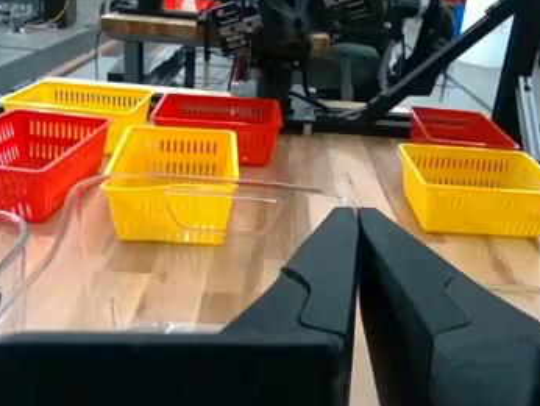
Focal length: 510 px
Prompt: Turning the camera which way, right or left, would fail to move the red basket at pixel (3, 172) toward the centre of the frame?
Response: Right.

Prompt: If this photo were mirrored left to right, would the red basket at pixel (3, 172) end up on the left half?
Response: No.

